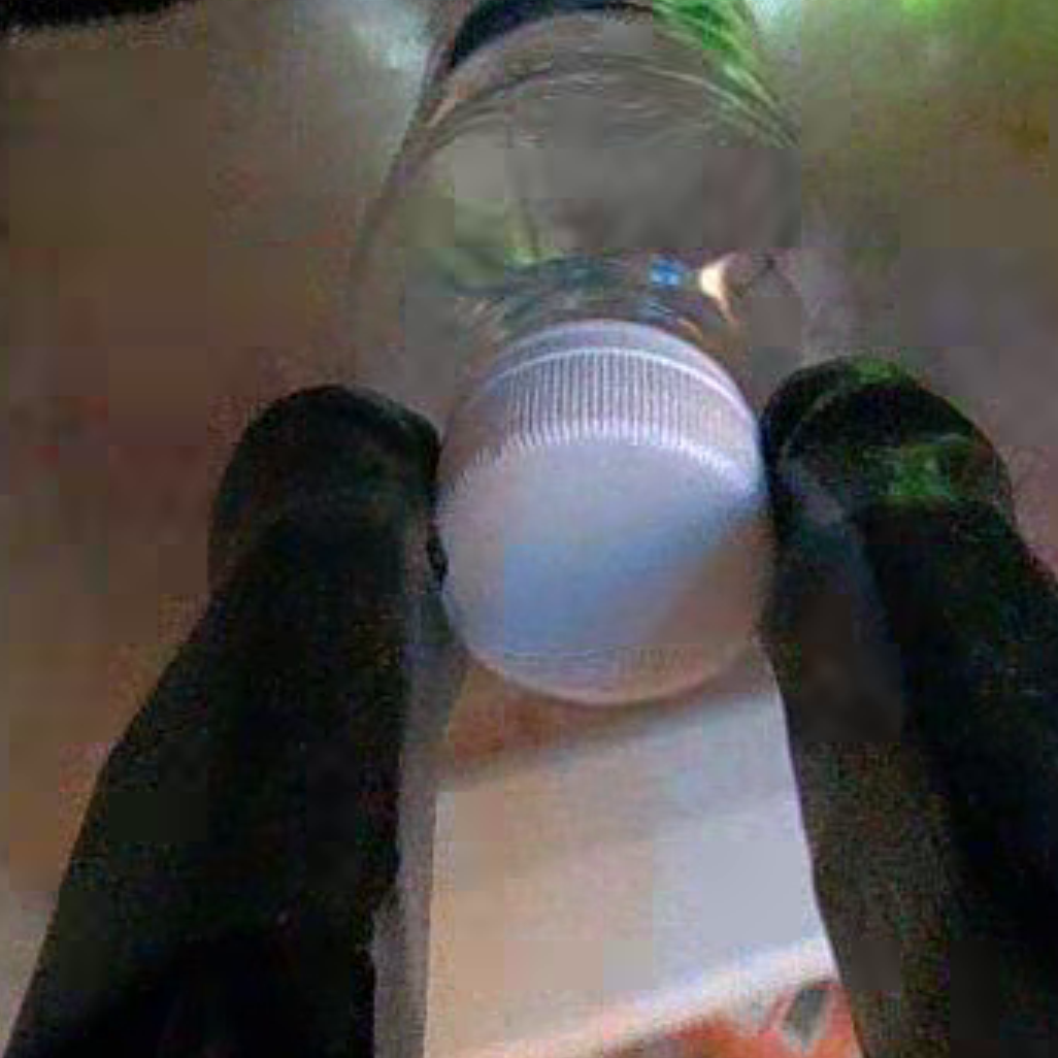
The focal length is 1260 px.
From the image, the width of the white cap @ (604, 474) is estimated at 0.023 m.
